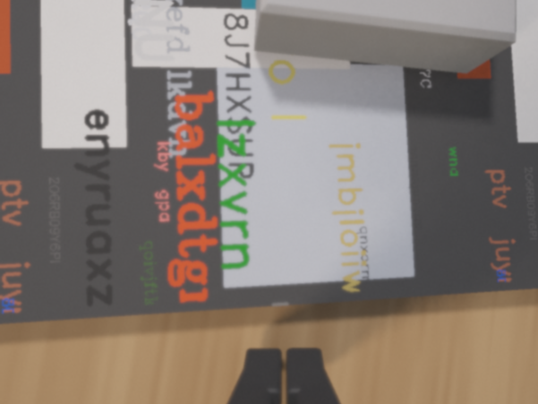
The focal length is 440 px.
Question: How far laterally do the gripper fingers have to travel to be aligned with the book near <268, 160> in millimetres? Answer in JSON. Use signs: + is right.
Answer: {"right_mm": -4}

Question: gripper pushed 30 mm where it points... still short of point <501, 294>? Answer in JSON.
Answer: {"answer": false}

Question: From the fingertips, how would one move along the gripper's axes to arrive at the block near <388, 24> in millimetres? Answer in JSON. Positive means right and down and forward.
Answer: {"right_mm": 23, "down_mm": -83, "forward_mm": -7}

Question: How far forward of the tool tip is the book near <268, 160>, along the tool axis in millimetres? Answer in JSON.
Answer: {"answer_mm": 5}

